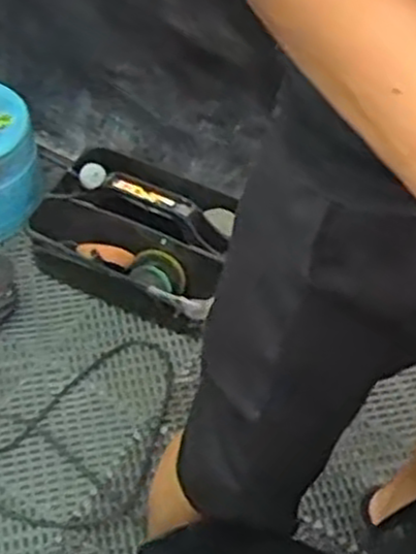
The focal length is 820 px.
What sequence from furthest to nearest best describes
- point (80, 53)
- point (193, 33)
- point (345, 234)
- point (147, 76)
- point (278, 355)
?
point (80, 53) > point (147, 76) > point (193, 33) > point (278, 355) > point (345, 234)

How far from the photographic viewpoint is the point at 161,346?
4.466 ft

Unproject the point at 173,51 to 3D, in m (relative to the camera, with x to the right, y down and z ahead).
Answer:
(-0.047, -0.310, 1.103)

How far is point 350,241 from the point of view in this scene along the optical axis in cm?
49.4

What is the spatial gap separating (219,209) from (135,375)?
12.21 inches

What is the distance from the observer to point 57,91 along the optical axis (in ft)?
5.089

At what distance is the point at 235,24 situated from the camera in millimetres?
1143

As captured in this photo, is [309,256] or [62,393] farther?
[62,393]

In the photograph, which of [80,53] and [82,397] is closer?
[82,397]

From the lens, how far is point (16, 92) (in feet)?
4.752

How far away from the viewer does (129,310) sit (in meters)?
1.401

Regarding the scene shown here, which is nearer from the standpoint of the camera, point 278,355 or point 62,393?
point 278,355

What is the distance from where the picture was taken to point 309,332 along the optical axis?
1.755 ft

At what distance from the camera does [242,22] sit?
1145mm

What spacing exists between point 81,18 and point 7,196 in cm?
36.5

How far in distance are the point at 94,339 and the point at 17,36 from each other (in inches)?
20.74

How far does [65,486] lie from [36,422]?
112mm

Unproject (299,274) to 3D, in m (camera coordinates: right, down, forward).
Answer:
(0.058, -0.002, 0.517)

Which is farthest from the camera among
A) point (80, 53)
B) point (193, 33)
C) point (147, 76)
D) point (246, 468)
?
point (80, 53)

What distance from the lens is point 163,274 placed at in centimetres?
138.0

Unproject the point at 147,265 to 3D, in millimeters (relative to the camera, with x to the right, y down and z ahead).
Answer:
(-103, -20, 1375)

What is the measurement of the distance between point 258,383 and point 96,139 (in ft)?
3.502

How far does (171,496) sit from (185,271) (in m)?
0.636
